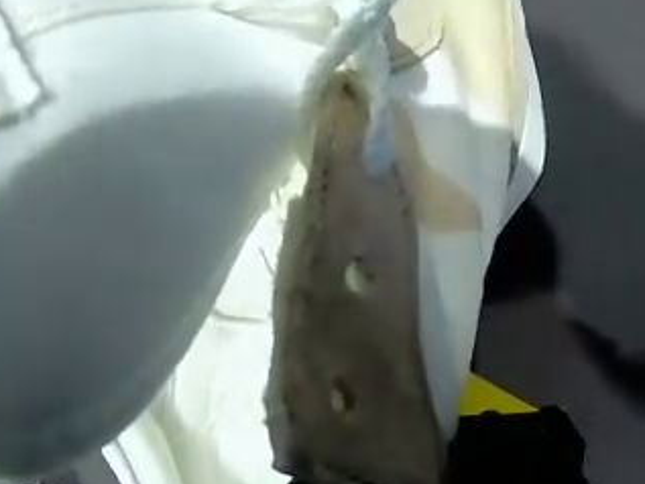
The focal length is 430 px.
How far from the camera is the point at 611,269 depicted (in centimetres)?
16.6

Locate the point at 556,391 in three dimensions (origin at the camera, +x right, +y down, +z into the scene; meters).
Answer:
(0.109, 0.076, 0.179)

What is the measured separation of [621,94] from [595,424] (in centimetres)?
16.8

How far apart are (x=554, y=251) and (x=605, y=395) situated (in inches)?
3.20

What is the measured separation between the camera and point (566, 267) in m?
0.174

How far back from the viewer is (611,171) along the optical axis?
0.163m

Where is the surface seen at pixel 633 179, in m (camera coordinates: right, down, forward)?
(0.141, -0.028, 0.159)

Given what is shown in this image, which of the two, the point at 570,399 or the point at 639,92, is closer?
the point at 639,92

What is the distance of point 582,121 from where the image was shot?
6.52 inches

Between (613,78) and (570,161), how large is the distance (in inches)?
1.90

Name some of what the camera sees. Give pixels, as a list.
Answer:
- shoe (82, 216)

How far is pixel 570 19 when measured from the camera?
162 millimetres

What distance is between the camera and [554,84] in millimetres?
169

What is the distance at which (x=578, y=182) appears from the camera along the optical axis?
169 mm

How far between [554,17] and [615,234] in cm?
11.1

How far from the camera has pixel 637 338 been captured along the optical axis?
0.163 m
